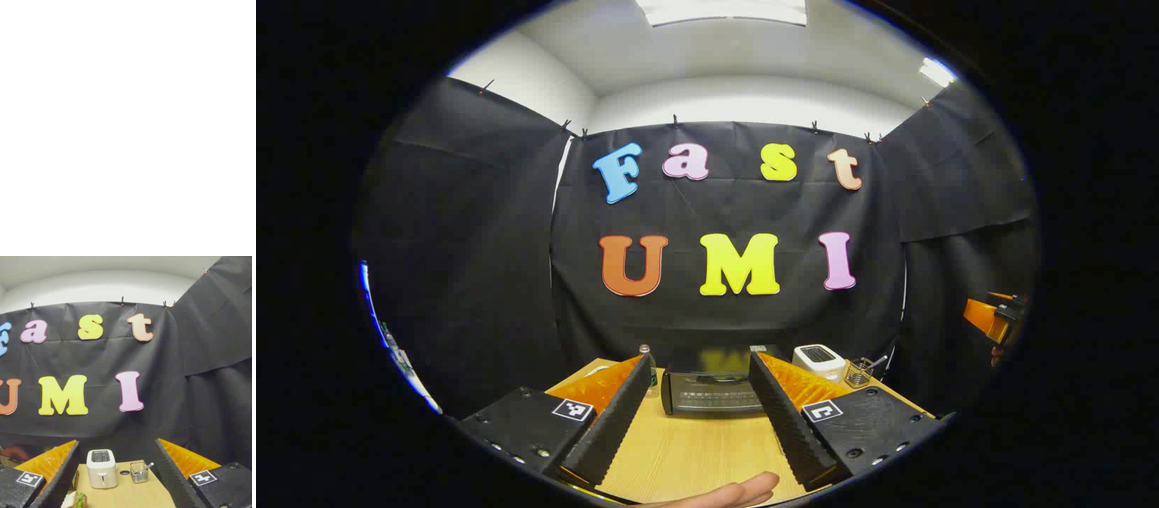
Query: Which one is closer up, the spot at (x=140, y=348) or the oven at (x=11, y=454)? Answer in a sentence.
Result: The nearer to the camera, of the spot at (x=140, y=348) and the oven at (x=11, y=454), is the oven at (x=11, y=454).
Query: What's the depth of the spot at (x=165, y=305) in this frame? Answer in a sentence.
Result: From the viewpoint of this photo, the spot at (x=165, y=305) is 1.266 m away.
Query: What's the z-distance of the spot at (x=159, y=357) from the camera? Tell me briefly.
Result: The depth at the spot at (x=159, y=357) is 1.141 m.
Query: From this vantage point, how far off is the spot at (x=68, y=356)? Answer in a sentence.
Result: The distance from the camera to the spot at (x=68, y=356) is 1.034 m.
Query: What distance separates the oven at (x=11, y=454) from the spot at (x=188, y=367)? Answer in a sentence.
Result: Measured in 3D, the distance from the oven at (x=11, y=454) to the spot at (x=188, y=367) is 1.332 m.
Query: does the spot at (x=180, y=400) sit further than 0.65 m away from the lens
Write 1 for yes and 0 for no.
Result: 1
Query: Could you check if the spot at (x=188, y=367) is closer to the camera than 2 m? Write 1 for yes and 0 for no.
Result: 1
